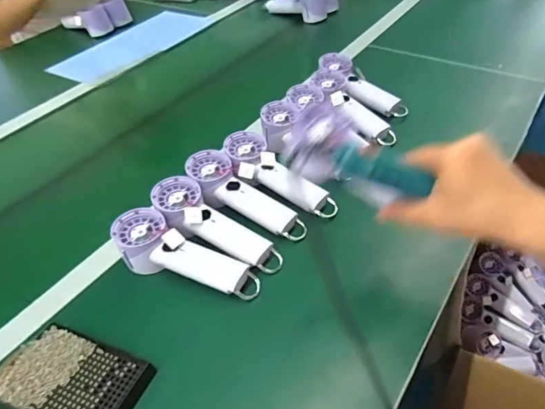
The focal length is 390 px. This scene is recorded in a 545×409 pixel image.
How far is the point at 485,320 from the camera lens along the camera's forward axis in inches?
35.87

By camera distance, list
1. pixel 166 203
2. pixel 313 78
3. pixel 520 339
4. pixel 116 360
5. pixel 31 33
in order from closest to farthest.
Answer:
pixel 116 360 → pixel 166 203 → pixel 313 78 → pixel 520 339 → pixel 31 33

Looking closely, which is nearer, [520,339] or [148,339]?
[148,339]

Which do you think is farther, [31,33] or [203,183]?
[31,33]

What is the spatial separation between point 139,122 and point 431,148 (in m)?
0.994

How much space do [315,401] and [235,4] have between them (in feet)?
3.863

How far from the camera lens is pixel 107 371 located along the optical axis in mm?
427

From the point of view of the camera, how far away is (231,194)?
56.5 cm

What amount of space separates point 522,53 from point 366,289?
1.442 m

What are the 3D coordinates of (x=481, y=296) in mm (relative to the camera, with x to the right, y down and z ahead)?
(541, 237, 953)

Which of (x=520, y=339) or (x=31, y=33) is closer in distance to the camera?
(x=520, y=339)

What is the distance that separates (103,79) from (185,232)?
24.34 inches

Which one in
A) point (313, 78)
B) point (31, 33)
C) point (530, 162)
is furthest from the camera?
point (31, 33)

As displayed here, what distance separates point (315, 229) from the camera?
1.913 feet

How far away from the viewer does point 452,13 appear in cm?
161.2

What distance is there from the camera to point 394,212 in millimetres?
388

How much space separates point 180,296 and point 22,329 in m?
0.193

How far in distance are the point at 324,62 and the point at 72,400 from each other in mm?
669

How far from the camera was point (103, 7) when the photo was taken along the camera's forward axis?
46.15 inches

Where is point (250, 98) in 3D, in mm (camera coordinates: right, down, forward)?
(-64, -333, 1294)

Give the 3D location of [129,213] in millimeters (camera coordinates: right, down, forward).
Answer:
(-180, 13, 529)

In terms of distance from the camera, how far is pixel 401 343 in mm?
536

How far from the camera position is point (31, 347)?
0.446 m
